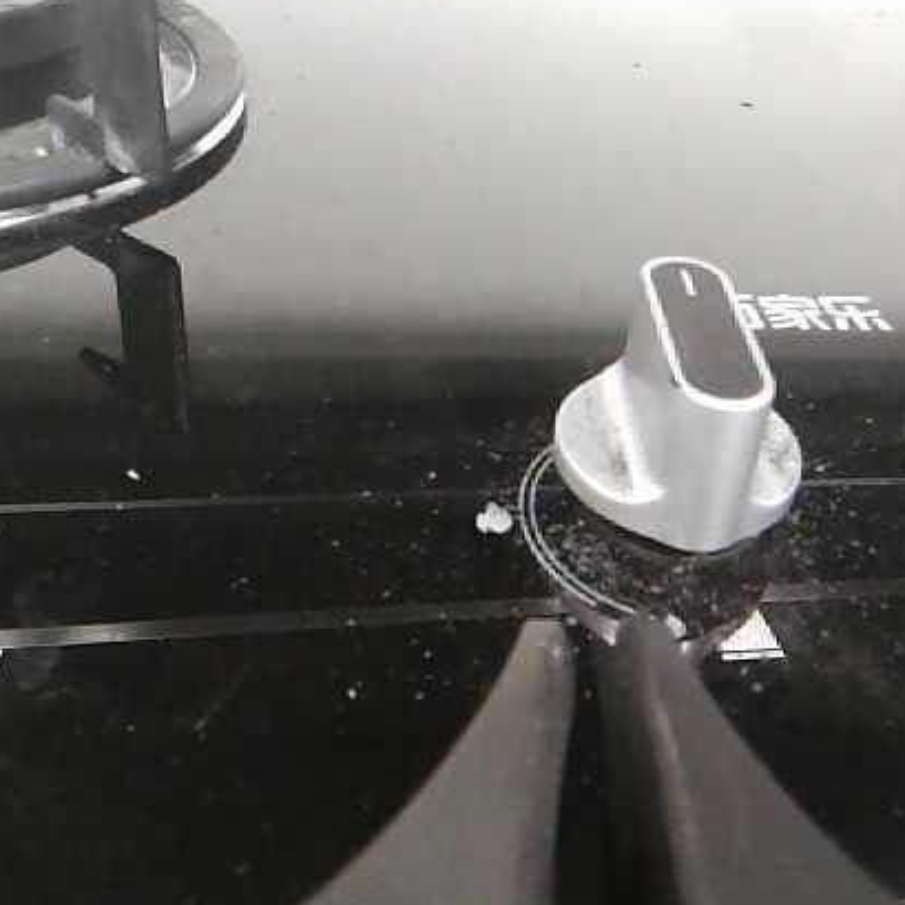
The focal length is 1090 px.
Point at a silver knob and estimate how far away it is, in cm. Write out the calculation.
Pixel: (673, 443)
Opposite edges: (630, 530), (749, 330)
Apparent size = sqrt((749 - 630)**2 + (530 - 330)**2) = 233 px
True size ~ 3.8 cm
Depth = focal length * true size / apparent size = 1090 * 3.8 / 233 = 17.8 cm
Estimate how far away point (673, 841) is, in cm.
7.3
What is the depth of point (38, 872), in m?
0.13
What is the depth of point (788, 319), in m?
0.26
